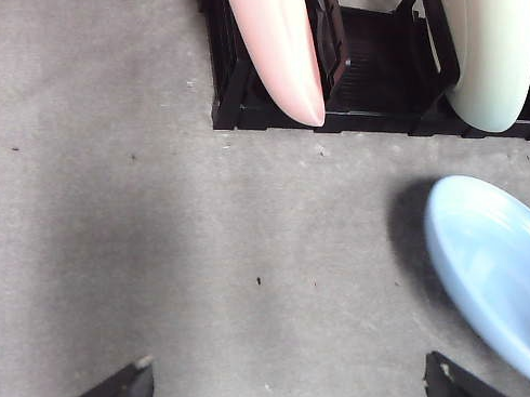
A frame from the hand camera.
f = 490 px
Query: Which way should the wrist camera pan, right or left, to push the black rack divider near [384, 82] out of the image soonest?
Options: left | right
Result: left
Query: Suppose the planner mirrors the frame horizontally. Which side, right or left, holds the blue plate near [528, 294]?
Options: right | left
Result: left
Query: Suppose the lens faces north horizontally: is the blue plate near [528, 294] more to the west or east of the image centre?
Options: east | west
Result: east
